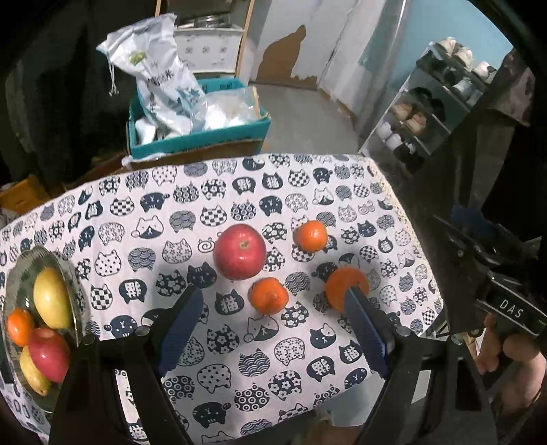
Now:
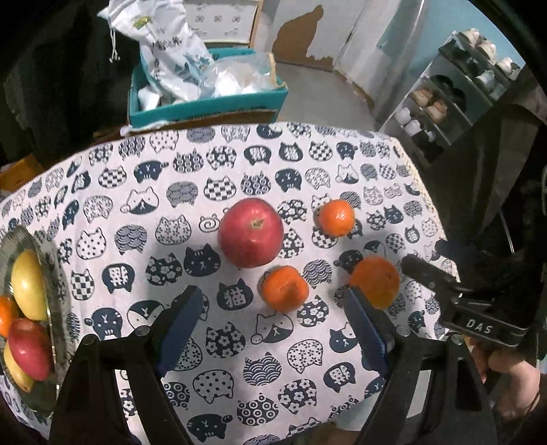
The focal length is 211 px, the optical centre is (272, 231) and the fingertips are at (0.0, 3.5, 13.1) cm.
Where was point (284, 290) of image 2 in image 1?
[269, 297]
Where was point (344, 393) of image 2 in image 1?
[326, 382]
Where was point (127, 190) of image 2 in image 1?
[135, 218]
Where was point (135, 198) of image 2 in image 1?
[143, 225]
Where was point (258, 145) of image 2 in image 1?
[244, 177]
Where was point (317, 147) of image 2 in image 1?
[295, 175]
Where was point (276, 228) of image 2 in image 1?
[260, 247]
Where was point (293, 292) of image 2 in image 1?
[275, 298]
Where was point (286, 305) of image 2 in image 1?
[270, 309]
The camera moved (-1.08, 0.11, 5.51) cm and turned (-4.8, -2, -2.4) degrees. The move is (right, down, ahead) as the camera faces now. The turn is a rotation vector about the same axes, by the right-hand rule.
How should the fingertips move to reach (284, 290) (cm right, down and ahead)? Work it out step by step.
In image 1: (269, 297)
Lens distortion: too large to triangulate
Depth ≈ 19.3 cm
Right of the camera ≈ 1.2 cm
Down from the camera ≈ 5.6 cm
From the fingertips = (right, down, depth) - fingertips = (1.2, 5.6, 19.3) - (0.0, 3.5, 13.1) = (1.2, 2.1, 6.2) cm
Is that point where the fingertips would close? no
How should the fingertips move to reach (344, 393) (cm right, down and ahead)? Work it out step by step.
In image 1: (326, 382)
Lens distortion: too large to triangulate
Depth ≈ 17.0 cm
Right of the camera ≈ 8.0 cm
Down from the camera ≈ 17.9 cm
From the fingertips = (right, down, depth) - fingertips = (8.0, 17.9, 17.0) - (0.0, 3.5, 13.1) = (8.0, 14.4, 3.9) cm
Is that point where the fingertips would close? no
